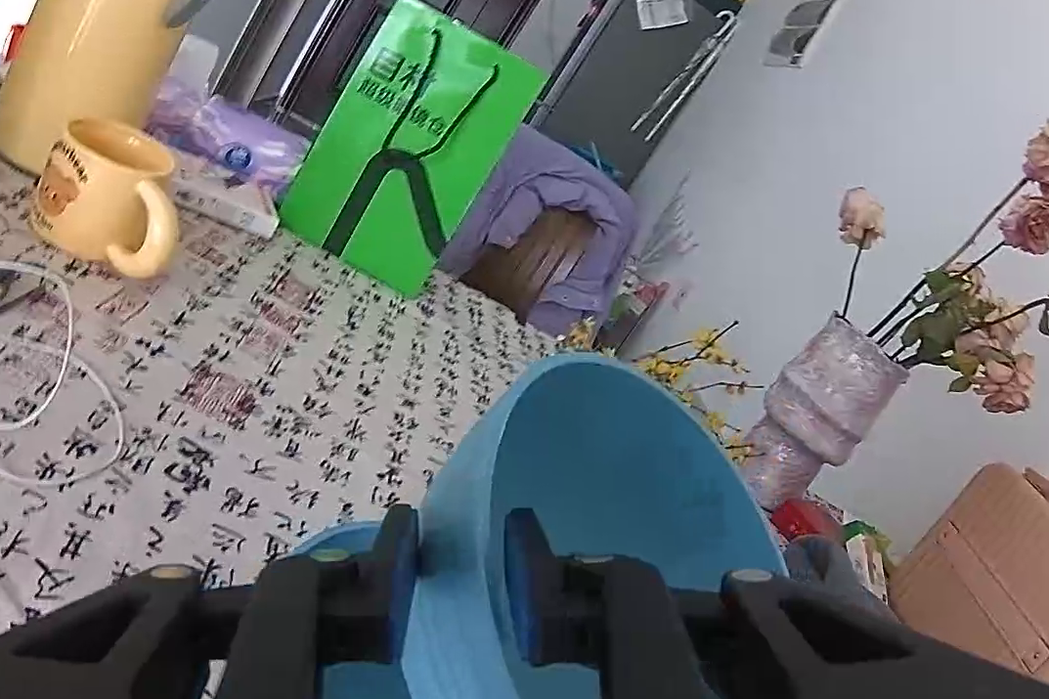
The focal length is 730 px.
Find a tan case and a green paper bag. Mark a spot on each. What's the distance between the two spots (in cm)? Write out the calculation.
Tan case: pixel (1014, 578), depth ≈ 56.9 cm
Green paper bag: pixel (422, 123), depth ≈ 68.5 cm
Difference in the image plane ≈ 75.9 cm
Depth difference = 68.5 − 56.9 = 11.6 cm
Total distance = √(difference in the image plane² + depth difference²) = √(75.9² + 11.6²) = 76.8 cm
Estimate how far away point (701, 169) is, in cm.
251.4
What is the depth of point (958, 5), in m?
1.356
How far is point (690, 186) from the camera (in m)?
2.552
